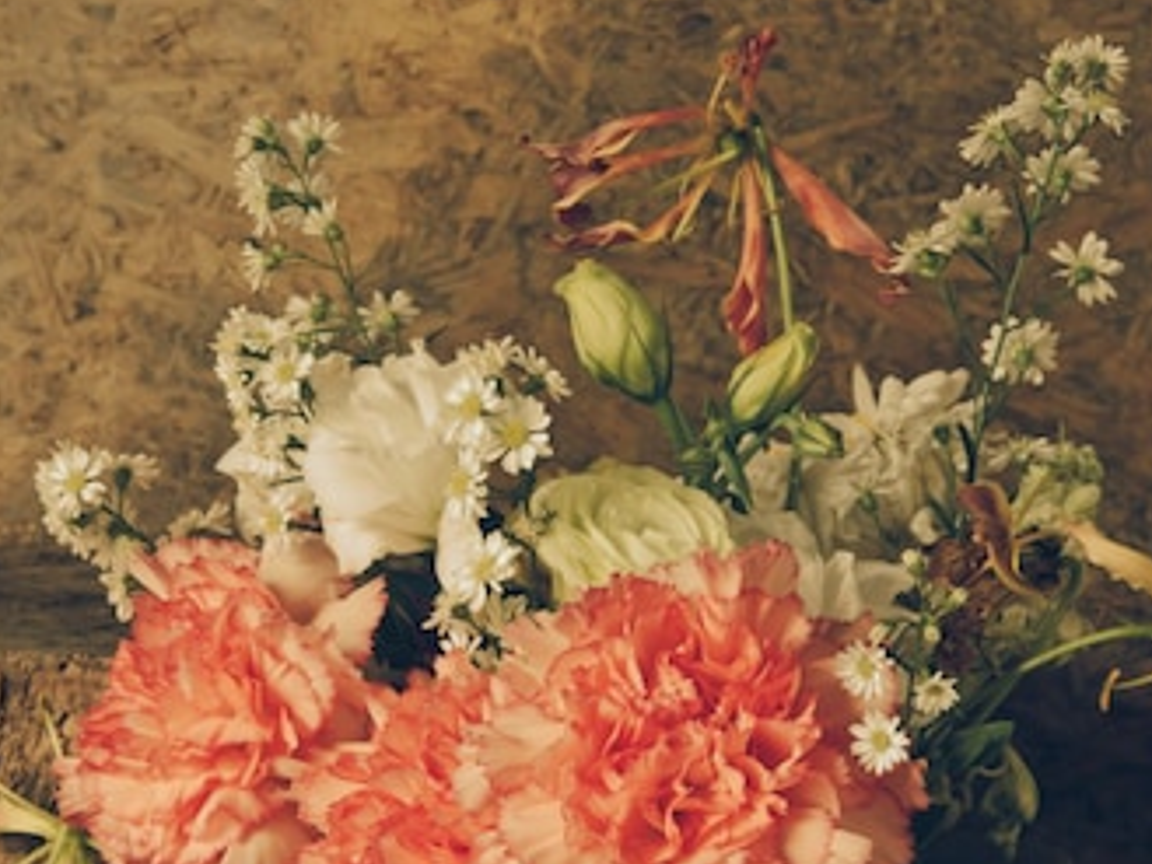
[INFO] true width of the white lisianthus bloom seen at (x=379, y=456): 47 mm
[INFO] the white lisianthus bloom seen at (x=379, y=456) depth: 846 mm
